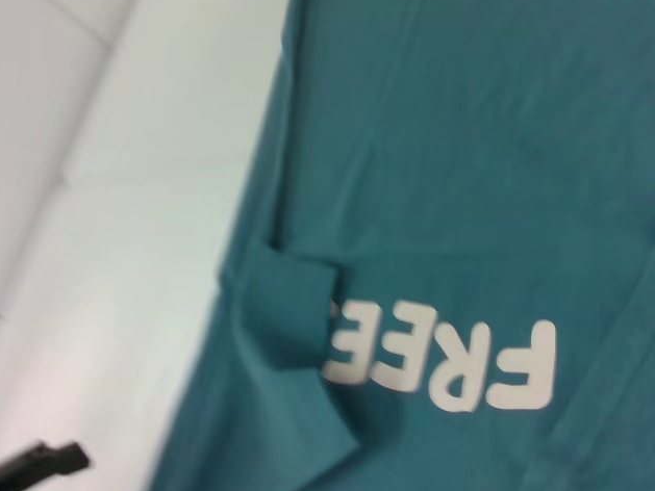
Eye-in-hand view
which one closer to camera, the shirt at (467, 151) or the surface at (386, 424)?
The surface at (386, 424).
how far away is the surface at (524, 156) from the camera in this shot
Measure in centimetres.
38.5 cm.
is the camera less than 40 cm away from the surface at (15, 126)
No.
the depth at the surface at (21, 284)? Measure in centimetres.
78.2 cm.
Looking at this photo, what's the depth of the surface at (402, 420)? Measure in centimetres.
35.6 cm.
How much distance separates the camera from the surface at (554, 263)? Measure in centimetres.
33.9 cm.
